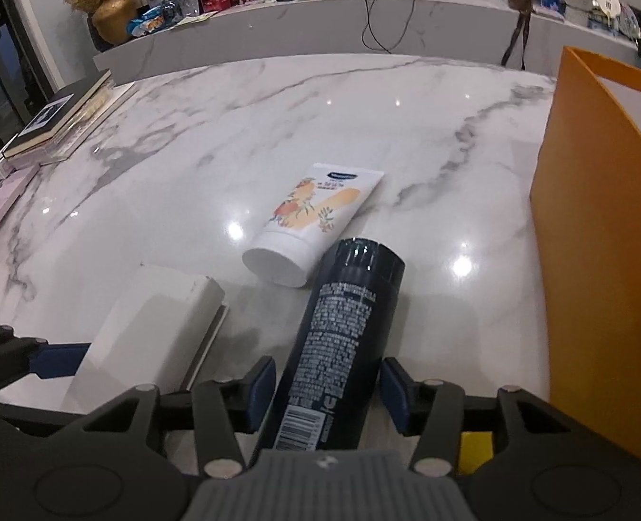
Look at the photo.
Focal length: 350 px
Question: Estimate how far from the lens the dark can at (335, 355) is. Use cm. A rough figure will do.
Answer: 14 cm

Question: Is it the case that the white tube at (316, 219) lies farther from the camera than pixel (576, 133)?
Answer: yes

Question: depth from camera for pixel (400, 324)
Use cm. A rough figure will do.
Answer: 18 cm

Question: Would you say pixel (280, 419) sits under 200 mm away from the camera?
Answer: yes

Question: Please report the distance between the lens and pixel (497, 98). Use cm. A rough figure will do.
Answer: 33 cm

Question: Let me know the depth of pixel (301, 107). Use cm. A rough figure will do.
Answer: 35 cm

